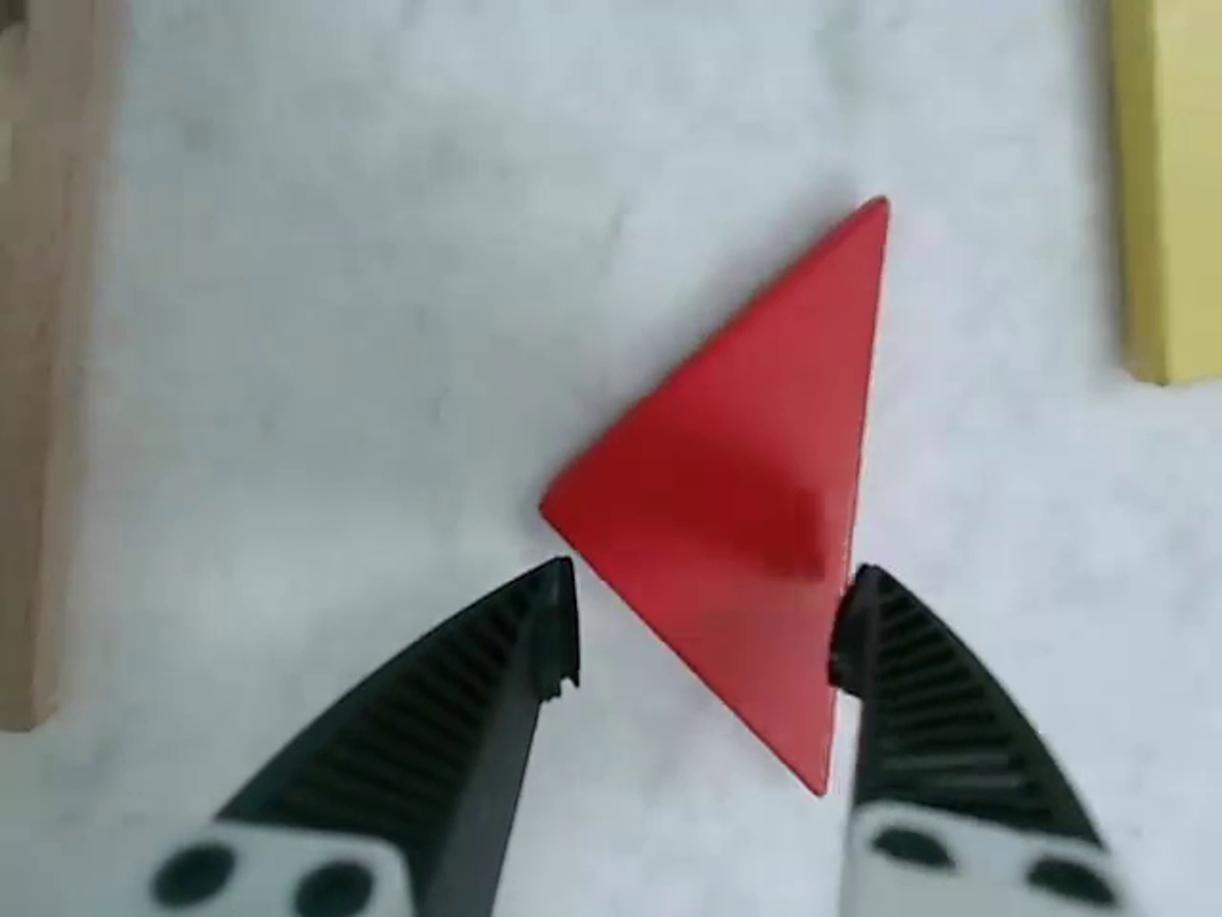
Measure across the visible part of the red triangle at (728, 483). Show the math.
Physical size ≈ 4.8 cm
Endpoints: (566, 466), (857, 497)
Size in the image = √((857 - 566)² + (497 - 466)²) = 293 px
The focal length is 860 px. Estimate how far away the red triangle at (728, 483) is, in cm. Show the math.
Depth = focal length × physical size / size in the image = 860 × 4.8 / 293 = 14.1 cm
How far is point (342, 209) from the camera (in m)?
0.14
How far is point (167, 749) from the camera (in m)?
0.15
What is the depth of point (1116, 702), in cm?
15.0
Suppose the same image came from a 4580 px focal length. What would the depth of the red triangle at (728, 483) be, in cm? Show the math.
Depth = focal length × physical size / size in the image = 4580 × 4.8 / 293 = 75.0 cm
